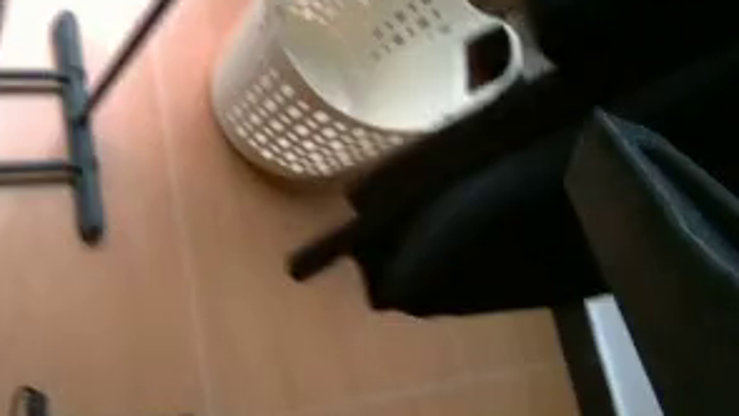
Input: How far into the scene is point (66,389), counting from the camera? Answer in a sentence.
Output: The camera is 3.7ft from point (66,389).
Input: whether point (627,399) is farther from the viewer than point (271,46)
(Y/N)
Output: Y.
Input: Find the depth of point (21,146). Answer in a sentence.
Output: Point (21,146) sits about 4.0ft away.
